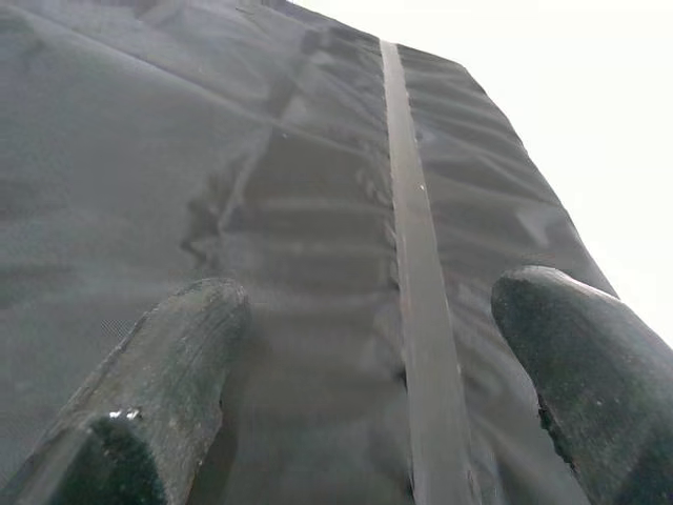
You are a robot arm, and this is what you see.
Operator: From where the camera stands, is point (634, 335) or point (346, 311) closer?
(a) point (346, 311)
(b) point (634, 335)
Robot: b
Operator: From where the camera stands, is point (543, 222) or point (162, 230) closer?
(a) point (162, 230)
(b) point (543, 222)
Robot: a
Operator: From where the camera stands, is point (354, 480) or point (325, 337) closer?
(a) point (354, 480)
(b) point (325, 337)
Robot: a
Operator: For this image, is point (123, 270) less than 90 mm away from the camera?
(a) No
(b) Yes
Robot: a
